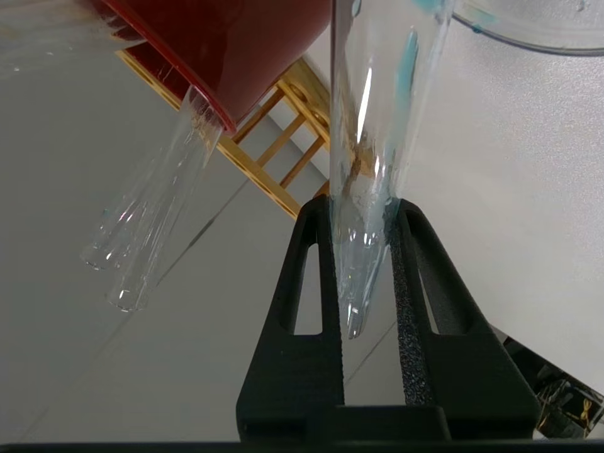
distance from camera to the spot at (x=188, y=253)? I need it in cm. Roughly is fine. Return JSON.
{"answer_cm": 56}
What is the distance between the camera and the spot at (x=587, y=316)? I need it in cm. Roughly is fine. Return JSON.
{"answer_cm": 30}
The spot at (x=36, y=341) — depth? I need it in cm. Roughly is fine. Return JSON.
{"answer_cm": 52}
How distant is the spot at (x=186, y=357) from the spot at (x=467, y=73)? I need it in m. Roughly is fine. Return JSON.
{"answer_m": 0.56}
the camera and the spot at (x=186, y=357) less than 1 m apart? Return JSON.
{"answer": true}
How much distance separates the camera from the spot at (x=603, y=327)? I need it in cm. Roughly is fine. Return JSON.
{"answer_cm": 30}
